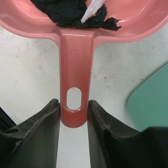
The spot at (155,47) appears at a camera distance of 28 centimeters.
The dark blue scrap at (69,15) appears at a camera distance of 11 centimeters.
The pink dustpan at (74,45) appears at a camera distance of 11 centimeters.
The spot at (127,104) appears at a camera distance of 33 centimeters.
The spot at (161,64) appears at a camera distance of 30 centimeters.
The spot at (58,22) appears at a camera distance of 12 centimeters.
